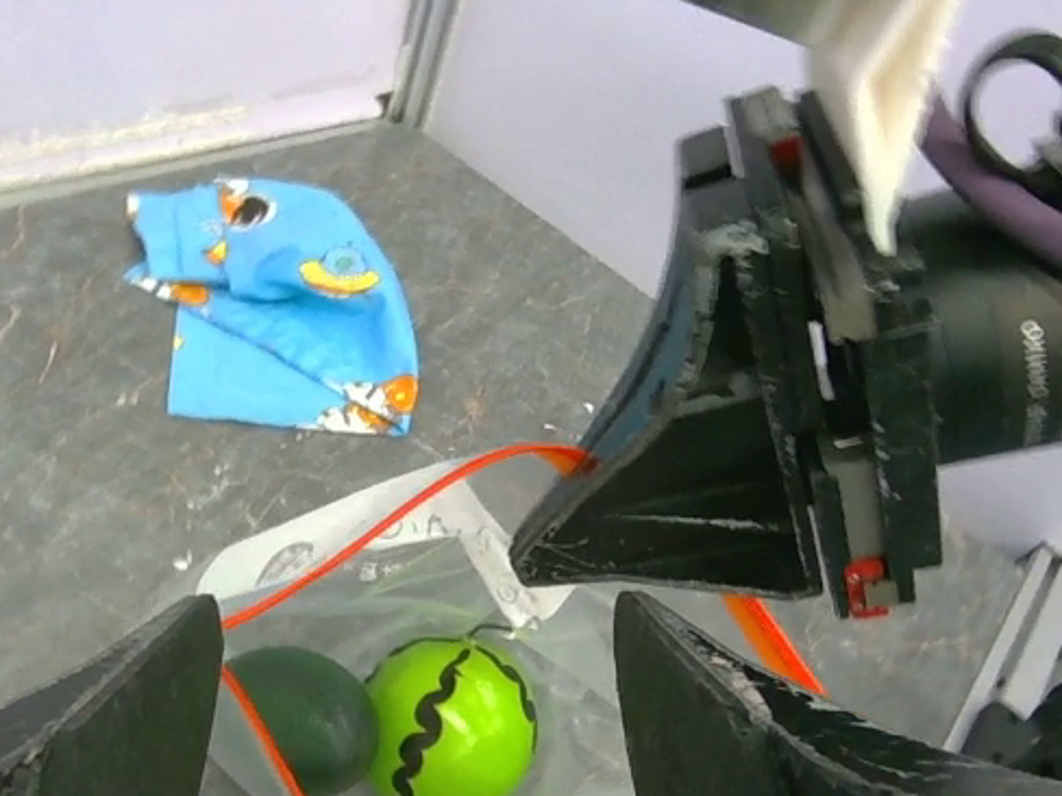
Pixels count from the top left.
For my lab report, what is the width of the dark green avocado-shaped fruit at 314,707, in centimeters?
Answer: 4.1 centimetres or so.
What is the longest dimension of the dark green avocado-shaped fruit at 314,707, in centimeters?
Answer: Estimated 6.1 centimetres.
